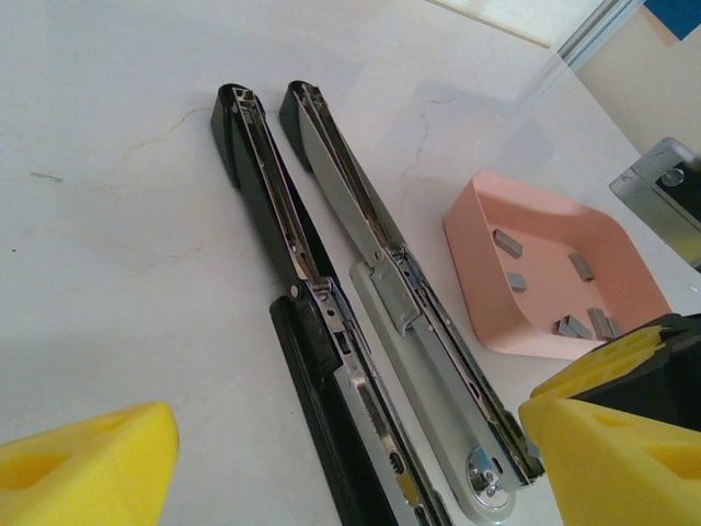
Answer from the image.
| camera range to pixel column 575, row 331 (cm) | 32.5 |
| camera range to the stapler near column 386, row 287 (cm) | 24.6 |
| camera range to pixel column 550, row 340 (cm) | 25.3 |
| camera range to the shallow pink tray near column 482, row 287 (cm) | 27.5 |
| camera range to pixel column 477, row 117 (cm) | 46.3 |
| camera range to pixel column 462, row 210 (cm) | 30.3 |
